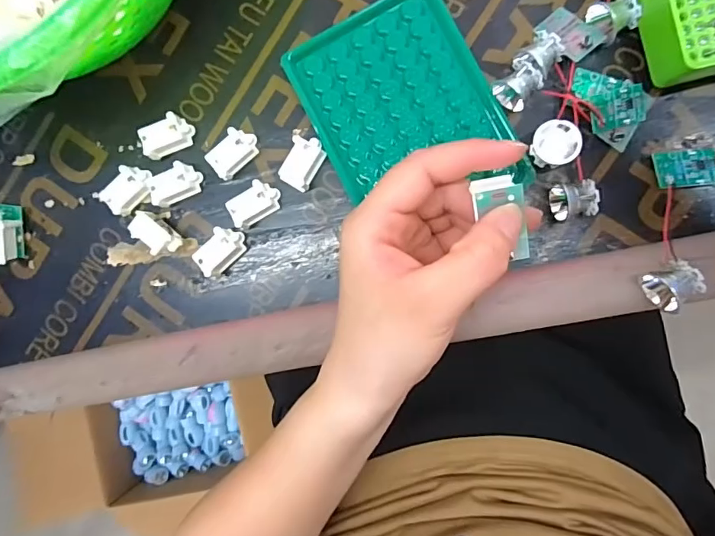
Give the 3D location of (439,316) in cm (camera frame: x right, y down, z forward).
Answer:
(3.2, 1.8, 18.0)

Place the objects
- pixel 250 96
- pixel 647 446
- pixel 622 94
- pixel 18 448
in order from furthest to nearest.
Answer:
pixel 18 448, pixel 647 446, pixel 250 96, pixel 622 94

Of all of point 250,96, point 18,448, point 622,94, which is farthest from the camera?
point 18,448

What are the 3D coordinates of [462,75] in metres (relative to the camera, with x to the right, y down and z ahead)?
(0.058, -0.107, 0.251)

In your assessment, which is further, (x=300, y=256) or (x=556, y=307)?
(x=300, y=256)

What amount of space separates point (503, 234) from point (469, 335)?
8.1 cm

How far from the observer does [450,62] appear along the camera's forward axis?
251 mm

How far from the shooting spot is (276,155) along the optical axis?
27.0cm

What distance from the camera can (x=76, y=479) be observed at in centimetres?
107.9

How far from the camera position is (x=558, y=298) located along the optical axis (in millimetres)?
241

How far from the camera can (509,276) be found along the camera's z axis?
0.249 meters

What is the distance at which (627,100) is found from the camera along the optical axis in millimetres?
238

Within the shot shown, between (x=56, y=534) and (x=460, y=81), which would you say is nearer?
(x=460, y=81)

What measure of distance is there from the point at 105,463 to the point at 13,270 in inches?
30.48

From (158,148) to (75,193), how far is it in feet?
0.216

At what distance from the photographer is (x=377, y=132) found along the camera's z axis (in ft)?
0.845

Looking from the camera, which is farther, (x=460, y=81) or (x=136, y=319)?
(x=136, y=319)

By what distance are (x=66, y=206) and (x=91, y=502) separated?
1.090 m

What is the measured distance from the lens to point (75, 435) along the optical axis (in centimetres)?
105.6

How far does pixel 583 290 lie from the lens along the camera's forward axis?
239 millimetres

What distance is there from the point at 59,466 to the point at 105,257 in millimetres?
1027

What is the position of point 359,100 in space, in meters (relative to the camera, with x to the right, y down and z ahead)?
(0.001, -0.096, 0.258)

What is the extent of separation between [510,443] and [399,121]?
222 mm
